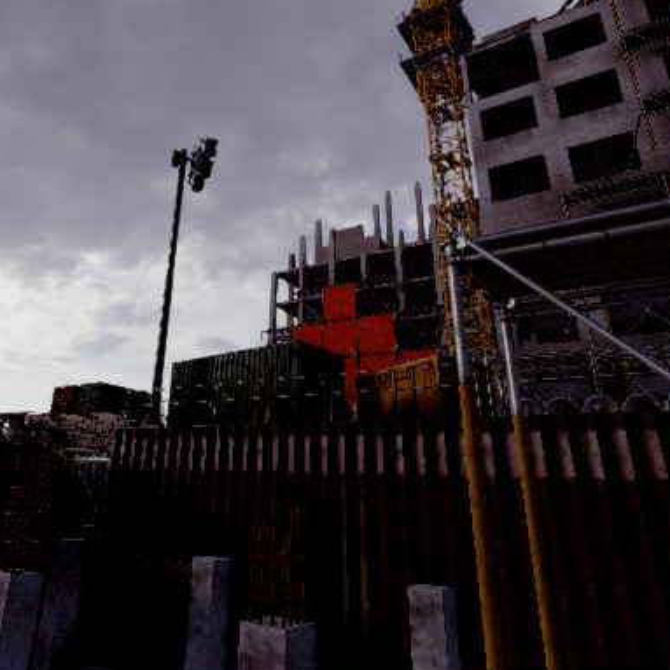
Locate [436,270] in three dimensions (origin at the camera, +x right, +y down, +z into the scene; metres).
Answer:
(9.87, -6.98, 58.68)

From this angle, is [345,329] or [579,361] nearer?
[579,361]

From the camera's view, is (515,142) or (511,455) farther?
(515,142)

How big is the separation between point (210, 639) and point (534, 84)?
104ft

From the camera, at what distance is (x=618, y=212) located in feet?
12.2

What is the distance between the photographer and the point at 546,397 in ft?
115

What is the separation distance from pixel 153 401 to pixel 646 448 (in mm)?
14057

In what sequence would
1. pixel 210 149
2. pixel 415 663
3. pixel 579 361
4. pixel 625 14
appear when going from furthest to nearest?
pixel 625 14 > pixel 579 361 > pixel 210 149 > pixel 415 663

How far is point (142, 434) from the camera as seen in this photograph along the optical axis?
18.3 m

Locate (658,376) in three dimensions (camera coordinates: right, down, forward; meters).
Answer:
(14.62, 1.56, 29.25)

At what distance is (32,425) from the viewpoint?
39.3 m

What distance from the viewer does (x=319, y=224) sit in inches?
2828

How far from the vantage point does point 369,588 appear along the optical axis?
13866 mm

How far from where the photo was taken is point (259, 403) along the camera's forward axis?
1786 cm

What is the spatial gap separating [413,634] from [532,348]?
2048 centimetres

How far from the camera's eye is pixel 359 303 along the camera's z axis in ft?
219

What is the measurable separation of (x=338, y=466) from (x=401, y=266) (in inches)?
1863

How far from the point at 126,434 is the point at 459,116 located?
40966 millimetres

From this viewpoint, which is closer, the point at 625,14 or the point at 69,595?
the point at 69,595

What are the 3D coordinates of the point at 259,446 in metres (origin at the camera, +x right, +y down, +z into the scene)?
(-2.19, 2.98, 16.00)

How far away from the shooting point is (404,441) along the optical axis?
14.2m

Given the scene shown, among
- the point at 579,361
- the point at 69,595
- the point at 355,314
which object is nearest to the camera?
the point at 69,595

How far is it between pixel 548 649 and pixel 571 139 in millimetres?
30631
